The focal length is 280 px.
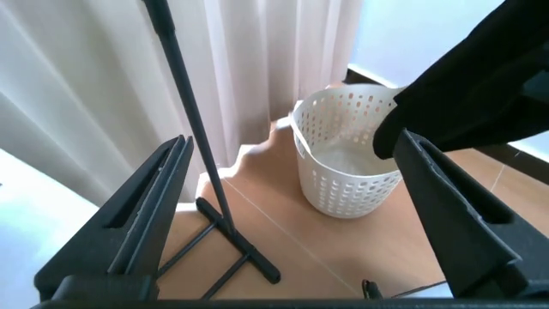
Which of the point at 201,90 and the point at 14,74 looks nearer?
the point at 14,74

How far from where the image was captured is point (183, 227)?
100.6cm

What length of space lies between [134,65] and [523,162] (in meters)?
1.38

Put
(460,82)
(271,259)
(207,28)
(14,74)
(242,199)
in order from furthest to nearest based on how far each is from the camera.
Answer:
(242,199), (271,259), (207,28), (460,82), (14,74)

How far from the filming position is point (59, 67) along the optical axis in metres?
0.53

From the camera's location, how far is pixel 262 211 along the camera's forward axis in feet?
3.41

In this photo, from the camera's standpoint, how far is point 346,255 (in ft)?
3.04

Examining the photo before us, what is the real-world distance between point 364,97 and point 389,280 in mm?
607

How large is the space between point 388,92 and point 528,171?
69.2 cm

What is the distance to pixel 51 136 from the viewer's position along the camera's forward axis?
20.66 inches

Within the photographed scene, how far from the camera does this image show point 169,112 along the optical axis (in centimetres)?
78.2

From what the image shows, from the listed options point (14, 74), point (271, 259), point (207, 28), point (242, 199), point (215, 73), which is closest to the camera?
point (14, 74)

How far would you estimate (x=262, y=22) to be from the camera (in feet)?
2.62

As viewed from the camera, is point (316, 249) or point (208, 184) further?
point (208, 184)

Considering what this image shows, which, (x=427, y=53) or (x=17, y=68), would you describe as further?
(x=427, y=53)

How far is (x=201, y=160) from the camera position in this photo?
3.385 feet

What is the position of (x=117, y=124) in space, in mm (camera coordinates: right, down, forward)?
(-382, -71, 688)

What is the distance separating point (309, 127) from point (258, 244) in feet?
1.47

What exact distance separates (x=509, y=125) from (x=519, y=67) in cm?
11.3

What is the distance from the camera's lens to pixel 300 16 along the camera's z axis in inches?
37.80

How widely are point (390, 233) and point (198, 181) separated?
72.5 cm

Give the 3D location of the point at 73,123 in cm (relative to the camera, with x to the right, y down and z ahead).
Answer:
(-42.1, -6.4, 58.6)

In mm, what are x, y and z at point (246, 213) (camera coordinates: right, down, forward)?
(-98, 219, 1036)
